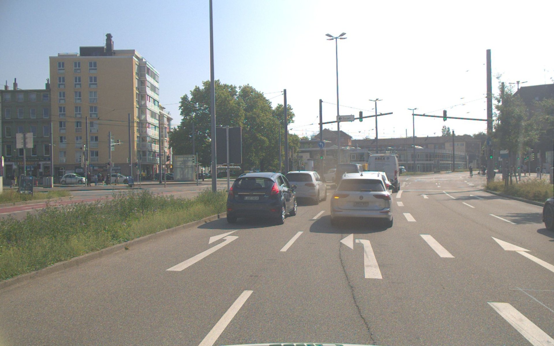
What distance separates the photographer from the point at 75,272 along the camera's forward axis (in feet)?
23.1

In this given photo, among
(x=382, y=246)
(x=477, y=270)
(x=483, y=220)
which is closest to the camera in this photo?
(x=477, y=270)

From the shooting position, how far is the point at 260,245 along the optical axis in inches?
381

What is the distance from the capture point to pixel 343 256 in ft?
27.3

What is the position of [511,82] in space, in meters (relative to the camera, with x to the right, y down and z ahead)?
(14.71, -5.38, 29.80)

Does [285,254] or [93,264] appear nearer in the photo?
[93,264]

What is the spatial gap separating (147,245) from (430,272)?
549cm

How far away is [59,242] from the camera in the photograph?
24.6 feet

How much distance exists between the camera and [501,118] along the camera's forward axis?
29851 mm

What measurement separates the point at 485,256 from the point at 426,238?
211cm

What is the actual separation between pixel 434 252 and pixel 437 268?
1.60m

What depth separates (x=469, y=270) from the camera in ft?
24.0

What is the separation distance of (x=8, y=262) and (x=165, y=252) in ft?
9.90

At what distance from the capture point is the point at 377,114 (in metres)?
40.1

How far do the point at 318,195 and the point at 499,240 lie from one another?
10925 mm

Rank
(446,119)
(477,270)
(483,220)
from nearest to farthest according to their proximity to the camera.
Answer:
(477,270), (483,220), (446,119)

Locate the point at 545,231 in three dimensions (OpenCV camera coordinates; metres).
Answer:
(6.82, 1.51, 12.03)

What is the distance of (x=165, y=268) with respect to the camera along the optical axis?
7.36 m

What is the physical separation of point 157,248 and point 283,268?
10.7ft

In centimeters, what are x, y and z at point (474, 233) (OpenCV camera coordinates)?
(482, 150, 1165)

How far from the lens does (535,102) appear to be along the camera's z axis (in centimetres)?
1994

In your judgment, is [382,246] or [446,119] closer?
[382,246]

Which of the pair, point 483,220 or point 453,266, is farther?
point 483,220
